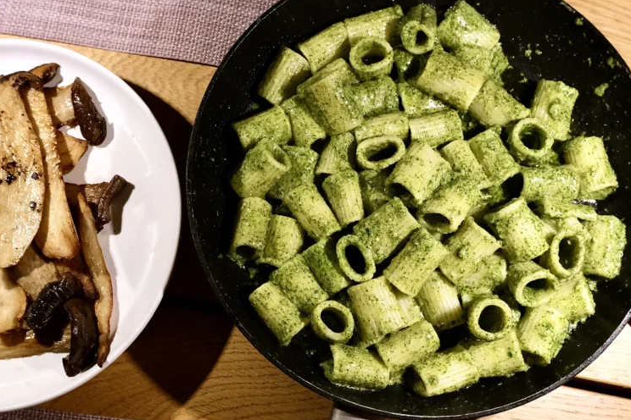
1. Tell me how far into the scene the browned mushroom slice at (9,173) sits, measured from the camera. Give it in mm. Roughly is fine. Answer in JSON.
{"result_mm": 445}
